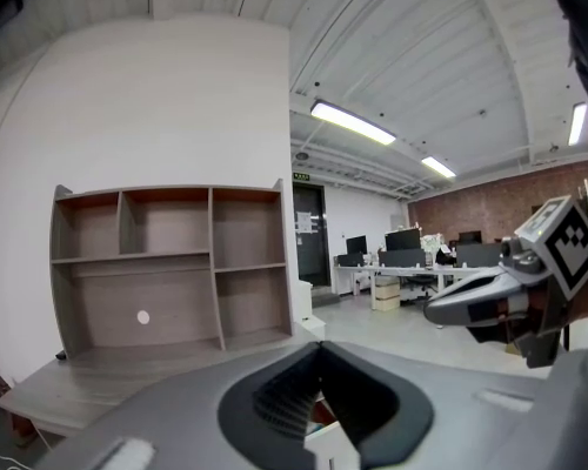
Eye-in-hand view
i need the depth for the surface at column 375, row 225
Around 460 cm
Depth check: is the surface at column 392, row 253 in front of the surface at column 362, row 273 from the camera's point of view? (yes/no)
Yes
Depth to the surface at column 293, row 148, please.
Around 274 cm
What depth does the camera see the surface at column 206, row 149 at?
Around 72 cm
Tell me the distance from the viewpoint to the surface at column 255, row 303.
Around 70 cm
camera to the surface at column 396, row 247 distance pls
Around 242 cm
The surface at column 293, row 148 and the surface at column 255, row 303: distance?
Around 263 cm
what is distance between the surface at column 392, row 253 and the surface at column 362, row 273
Around 184 cm
